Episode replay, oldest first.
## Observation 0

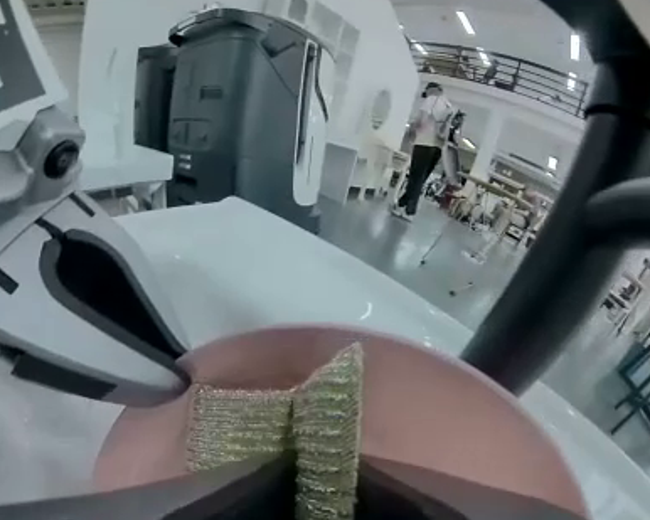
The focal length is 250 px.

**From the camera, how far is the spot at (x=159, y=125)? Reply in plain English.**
It's about 45.6 in away.

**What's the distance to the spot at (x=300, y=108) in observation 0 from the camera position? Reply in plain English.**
Maybe 41.7 in.

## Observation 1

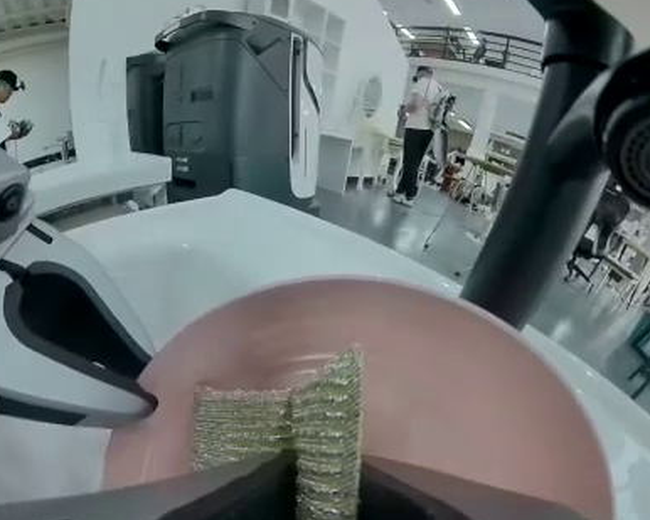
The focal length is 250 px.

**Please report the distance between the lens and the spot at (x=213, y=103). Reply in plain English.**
It's about 34.9 in away.

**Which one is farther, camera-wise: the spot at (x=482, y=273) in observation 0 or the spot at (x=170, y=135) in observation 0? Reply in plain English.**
That's the spot at (x=482, y=273) in observation 0.

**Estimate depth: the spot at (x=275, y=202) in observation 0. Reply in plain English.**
Depth: 45.6 in.

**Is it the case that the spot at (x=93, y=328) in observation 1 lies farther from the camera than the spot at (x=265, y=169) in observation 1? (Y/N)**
N

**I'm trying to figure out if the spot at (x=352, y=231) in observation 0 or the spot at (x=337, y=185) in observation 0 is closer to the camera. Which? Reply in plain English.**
It's the spot at (x=352, y=231) in observation 0.

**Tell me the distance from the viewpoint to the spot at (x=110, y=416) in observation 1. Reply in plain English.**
Around 3.1 in.

